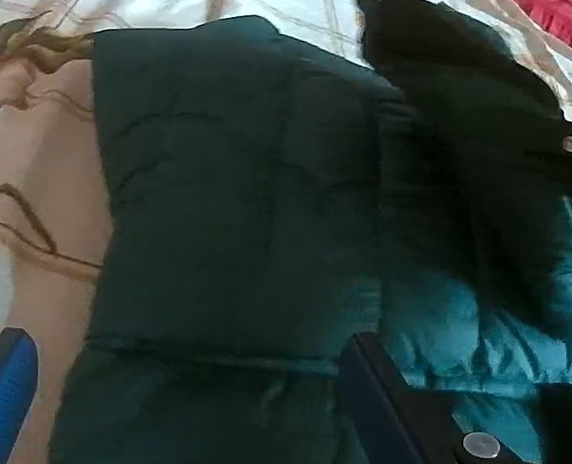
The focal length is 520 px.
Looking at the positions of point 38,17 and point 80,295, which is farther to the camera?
point 38,17

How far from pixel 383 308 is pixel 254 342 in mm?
50

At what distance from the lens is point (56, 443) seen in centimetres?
14.5

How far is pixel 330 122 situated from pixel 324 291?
0.291 ft

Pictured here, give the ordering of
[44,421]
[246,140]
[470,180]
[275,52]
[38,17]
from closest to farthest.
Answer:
[44,421], [470,180], [246,140], [275,52], [38,17]

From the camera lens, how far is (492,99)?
0.167m

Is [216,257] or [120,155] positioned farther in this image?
[120,155]

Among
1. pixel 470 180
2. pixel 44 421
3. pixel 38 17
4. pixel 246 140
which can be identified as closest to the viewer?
pixel 44 421

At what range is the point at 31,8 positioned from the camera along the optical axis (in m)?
0.313

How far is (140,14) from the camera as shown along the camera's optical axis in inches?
13.61

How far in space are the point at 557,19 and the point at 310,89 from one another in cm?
88.6

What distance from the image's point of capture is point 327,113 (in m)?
0.241

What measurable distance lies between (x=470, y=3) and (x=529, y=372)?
784 millimetres

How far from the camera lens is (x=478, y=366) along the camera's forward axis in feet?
0.647

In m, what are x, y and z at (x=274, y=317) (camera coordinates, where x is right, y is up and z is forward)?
(-0.003, -0.029, 0.178)

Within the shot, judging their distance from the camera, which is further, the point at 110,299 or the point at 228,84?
the point at 228,84

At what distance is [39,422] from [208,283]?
0.264 feet

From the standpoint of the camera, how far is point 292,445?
0.163 m

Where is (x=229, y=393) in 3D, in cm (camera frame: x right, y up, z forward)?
(-1.8, -5.3, 16.7)

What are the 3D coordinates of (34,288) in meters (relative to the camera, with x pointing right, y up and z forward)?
(-0.102, -0.024, 0.195)

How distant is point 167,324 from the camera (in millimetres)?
169

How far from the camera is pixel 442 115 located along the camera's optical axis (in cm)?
17.8

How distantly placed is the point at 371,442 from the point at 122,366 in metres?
0.096
